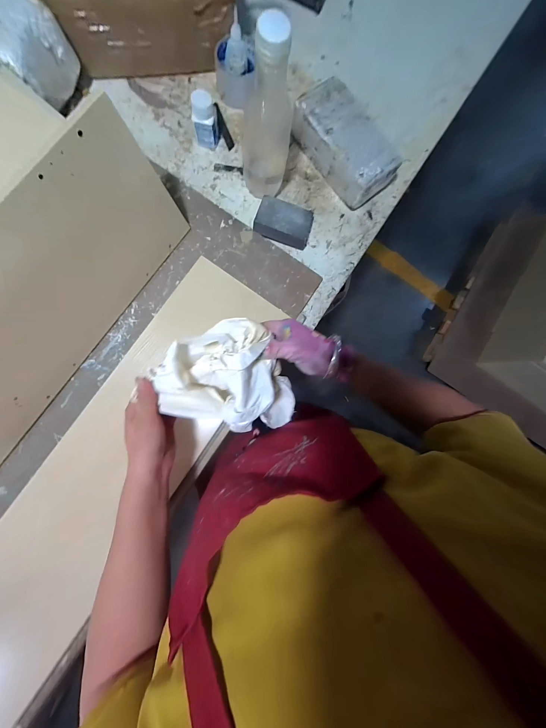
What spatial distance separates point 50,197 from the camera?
0.290 metres

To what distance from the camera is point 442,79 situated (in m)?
0.584

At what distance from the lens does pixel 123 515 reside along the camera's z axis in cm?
29.4

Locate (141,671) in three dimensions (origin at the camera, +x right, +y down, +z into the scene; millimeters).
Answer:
(-121, 284, 234)

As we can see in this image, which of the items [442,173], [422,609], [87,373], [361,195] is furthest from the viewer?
[442,173]

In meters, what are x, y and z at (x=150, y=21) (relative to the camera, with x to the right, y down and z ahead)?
(-0.210, -0.589, 0.436)

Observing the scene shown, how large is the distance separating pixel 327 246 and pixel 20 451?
0.657 meters

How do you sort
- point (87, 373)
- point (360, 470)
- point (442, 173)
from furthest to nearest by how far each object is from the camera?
point (442, 173) → point (87, 373) → point (360, 470)

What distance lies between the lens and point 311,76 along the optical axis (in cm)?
54.0

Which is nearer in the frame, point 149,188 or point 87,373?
point 149,188

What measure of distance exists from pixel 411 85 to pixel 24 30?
74.1cm

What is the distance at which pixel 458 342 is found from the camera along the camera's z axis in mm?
1340

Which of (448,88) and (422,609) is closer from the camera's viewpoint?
(422,609)

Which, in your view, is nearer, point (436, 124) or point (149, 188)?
point (149, 188)

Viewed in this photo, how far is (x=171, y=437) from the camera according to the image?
1.138 feet

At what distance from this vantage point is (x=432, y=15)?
596mm

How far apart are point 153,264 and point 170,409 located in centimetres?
27.4

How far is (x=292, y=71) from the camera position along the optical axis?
53.0cm

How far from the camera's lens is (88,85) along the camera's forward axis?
0.478m

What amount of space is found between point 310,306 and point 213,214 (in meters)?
0.250

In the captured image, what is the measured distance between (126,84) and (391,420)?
0.789 m

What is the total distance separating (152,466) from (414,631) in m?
0.277

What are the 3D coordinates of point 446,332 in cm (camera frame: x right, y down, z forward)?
(94.3, -17.1, 137.4)
